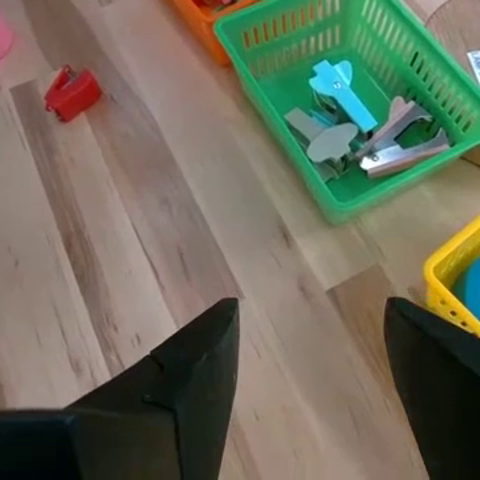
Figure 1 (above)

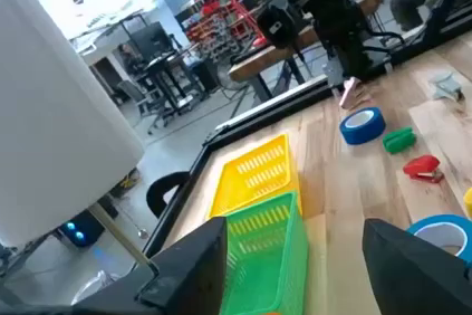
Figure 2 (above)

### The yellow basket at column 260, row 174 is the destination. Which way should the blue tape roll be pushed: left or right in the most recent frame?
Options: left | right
left

